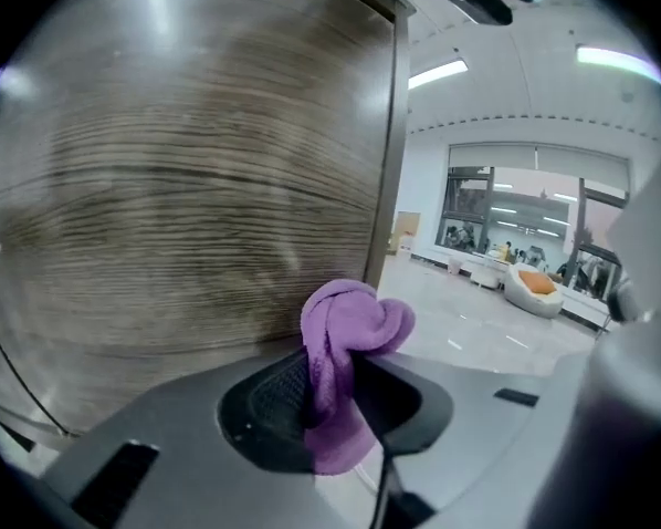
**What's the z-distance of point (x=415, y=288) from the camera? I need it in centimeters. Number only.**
149.4

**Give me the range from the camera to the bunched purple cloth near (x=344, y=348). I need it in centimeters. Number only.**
8.5

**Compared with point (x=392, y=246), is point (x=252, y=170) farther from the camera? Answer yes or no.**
no

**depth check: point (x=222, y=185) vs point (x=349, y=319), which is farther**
point (x=349, y=319)

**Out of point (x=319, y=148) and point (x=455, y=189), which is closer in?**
point (x=319, y=148)

